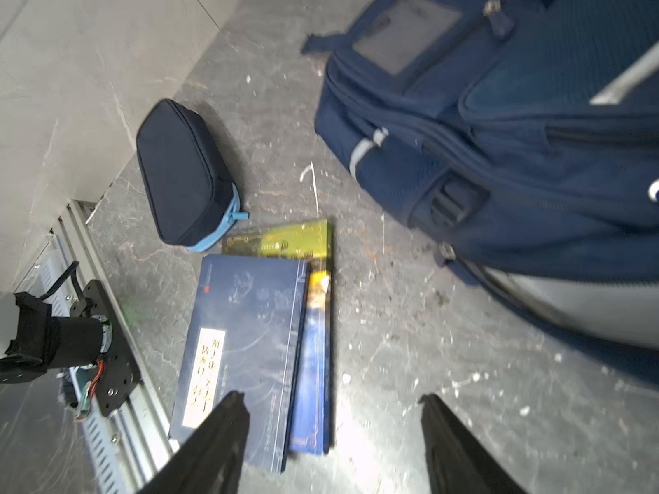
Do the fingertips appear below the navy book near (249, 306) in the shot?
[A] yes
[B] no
[A] yes

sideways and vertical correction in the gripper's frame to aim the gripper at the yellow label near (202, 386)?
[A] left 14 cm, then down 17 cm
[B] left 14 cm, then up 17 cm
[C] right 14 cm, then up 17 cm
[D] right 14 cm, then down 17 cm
[A] left 14 cm, then down 17 cm

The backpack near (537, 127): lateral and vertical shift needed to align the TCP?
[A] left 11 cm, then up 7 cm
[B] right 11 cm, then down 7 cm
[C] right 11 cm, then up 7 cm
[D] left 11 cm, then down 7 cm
[C] right 11 cm, then up 7 cm

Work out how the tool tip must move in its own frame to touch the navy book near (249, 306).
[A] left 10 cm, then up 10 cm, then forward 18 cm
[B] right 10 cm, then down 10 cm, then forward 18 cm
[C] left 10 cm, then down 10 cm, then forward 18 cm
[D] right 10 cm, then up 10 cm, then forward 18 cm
[C] left 10 cm, then down 10 cm, then forward 18 cm

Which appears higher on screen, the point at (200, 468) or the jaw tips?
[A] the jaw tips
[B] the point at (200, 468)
[A] the jaw tips

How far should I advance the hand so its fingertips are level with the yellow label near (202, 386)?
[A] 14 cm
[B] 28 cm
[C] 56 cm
[A] 14 cm

